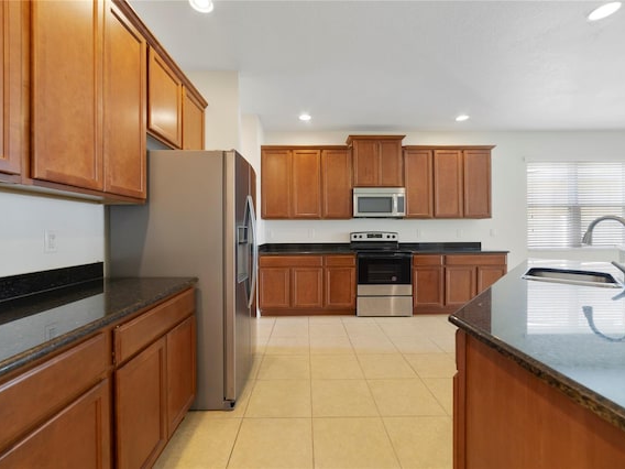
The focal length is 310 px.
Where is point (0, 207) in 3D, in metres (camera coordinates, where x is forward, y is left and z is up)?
(1.35, 1.36, 0.12)

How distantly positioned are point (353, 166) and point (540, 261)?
2582 mm

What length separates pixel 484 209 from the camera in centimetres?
451

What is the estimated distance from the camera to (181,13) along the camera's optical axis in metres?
2.18

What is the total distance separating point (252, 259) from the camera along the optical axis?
2.49m

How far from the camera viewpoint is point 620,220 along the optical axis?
5.55ft

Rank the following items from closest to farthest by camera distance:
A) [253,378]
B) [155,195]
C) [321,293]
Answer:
[155,195], [253,378], [321,293]

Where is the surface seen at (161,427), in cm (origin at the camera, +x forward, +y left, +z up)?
(151, 74, -95)

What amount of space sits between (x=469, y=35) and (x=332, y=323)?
3237mm

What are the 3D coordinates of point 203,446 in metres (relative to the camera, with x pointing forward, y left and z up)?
(1.71, 0.61, -1.17)

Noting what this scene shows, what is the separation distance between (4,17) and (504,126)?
5.31 metres

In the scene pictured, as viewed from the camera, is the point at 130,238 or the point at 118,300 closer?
the point at 118,300

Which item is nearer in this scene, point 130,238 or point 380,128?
point 130,238

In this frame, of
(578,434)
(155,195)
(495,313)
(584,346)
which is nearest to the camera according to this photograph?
(578,434)

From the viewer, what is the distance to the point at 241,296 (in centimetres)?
218

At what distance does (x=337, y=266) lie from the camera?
4225 millimetres

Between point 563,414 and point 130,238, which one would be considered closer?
point 563,414

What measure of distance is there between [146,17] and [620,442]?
10.1 feet

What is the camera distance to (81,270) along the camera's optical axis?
1805 millimetres

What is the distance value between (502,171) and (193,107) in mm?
4561

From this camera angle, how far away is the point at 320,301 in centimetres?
420

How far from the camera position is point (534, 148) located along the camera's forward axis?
4.81 meters

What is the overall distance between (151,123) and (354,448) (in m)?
2.27
